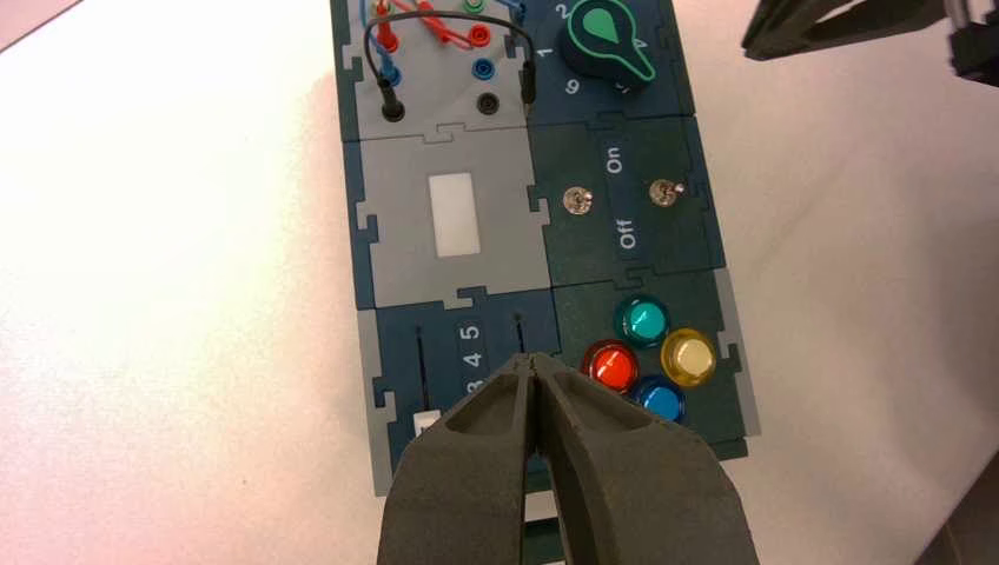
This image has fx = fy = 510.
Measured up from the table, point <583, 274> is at 8.6 centimetres.
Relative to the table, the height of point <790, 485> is 0.0 centimetres.
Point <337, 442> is 0.0 centimetres above the table.
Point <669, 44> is 8.6 centimetres above the table.
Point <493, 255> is 8.6 centimetres above the table.
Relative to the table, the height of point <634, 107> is 8.6 centimetres.
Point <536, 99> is 8.6 centimetres above the table.
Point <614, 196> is 8.6 centimetres above the table.
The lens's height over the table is 37.3 centimetres.
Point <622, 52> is 10.6 centimetres above the table.
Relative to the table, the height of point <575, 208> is 8.7 centimetres.
